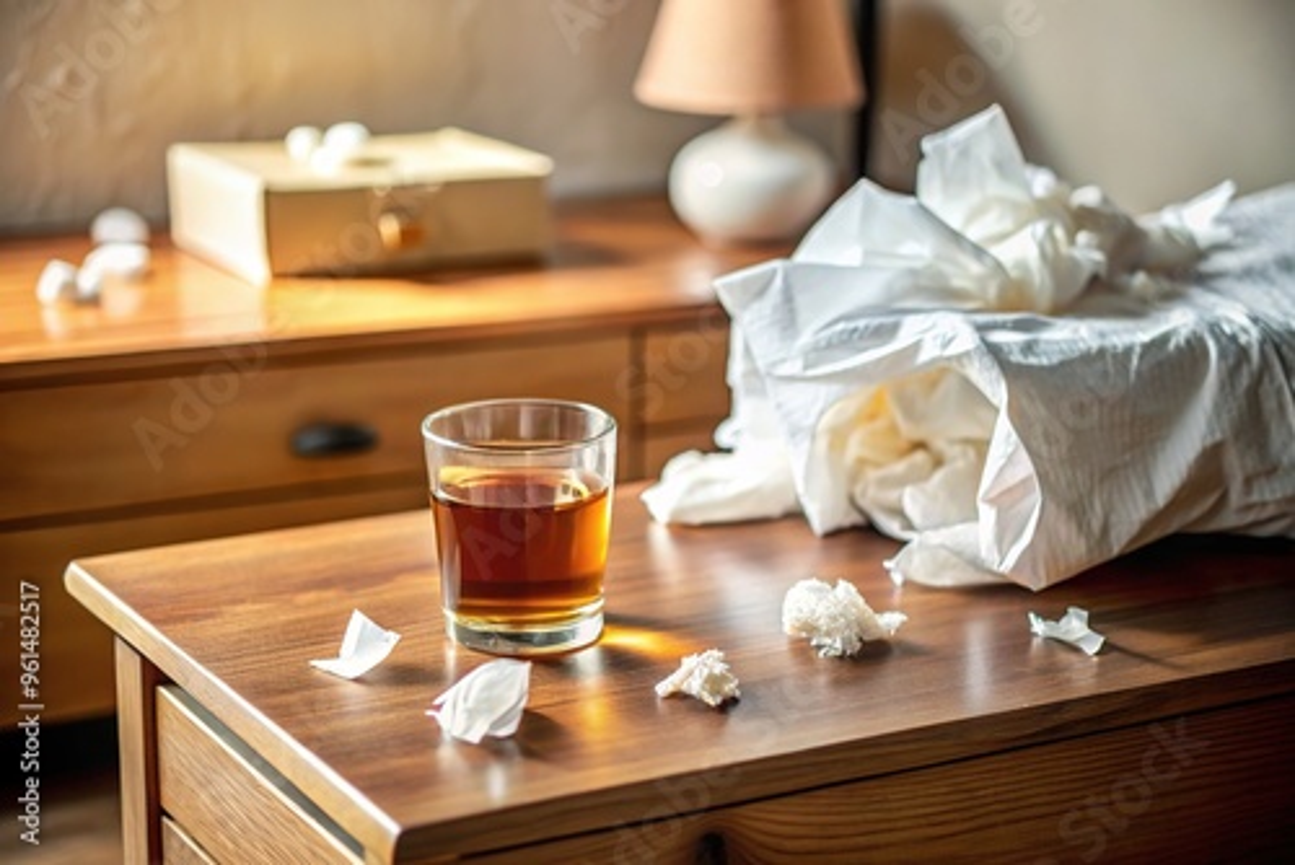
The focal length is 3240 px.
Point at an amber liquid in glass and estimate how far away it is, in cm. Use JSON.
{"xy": [521, 545], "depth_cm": 133.9}
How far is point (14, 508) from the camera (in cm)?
192.6
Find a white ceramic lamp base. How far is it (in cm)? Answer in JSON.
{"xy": [749, 182], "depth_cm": 229.9}
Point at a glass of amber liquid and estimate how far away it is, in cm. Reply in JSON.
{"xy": [521, 521], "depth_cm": 133.7}
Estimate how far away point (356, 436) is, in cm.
203.0
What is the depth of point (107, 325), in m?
1.98
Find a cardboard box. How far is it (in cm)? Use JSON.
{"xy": [358, 205], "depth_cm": 214.0}
